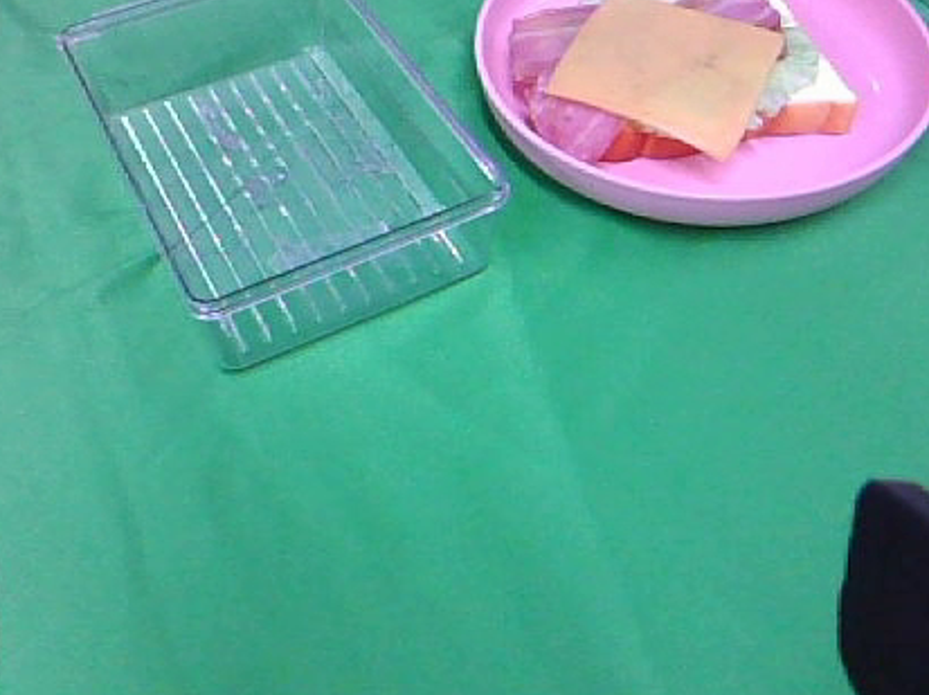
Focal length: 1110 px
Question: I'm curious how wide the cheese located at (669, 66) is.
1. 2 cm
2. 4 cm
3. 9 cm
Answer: 3

